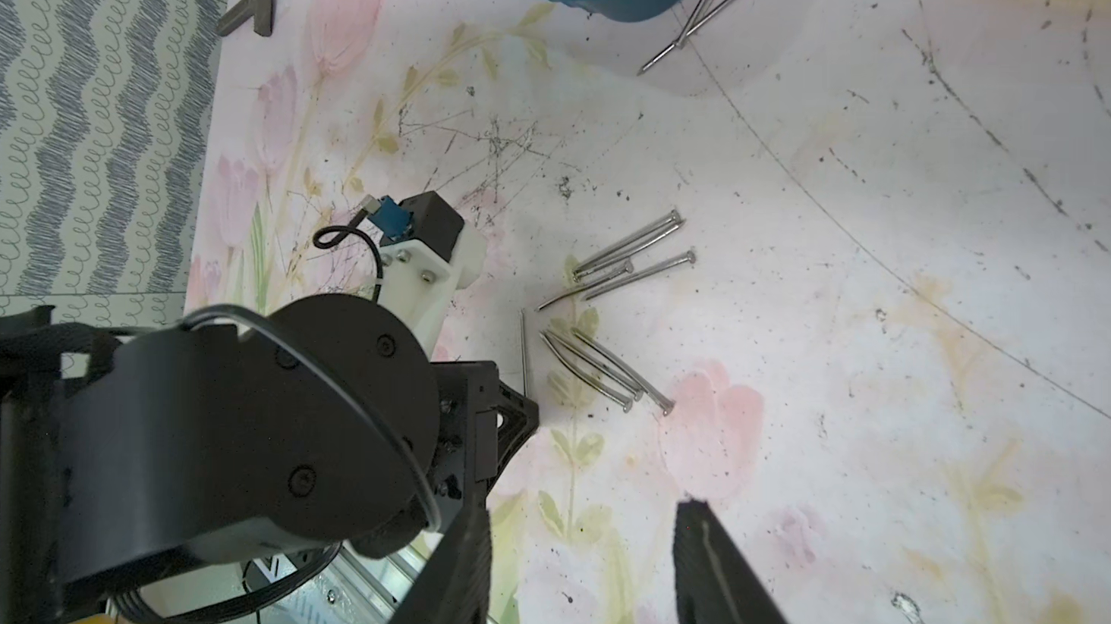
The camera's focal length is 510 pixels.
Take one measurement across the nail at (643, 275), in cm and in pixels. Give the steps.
True size ≈ 7.0 cm
Edges: (585, 299), (695, 255)
Size in the image = √((695 - 585)² + (299 - 255)²) = 118 px
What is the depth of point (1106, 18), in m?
0.187
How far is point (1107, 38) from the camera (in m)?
0.187
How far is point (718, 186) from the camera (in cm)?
26.5
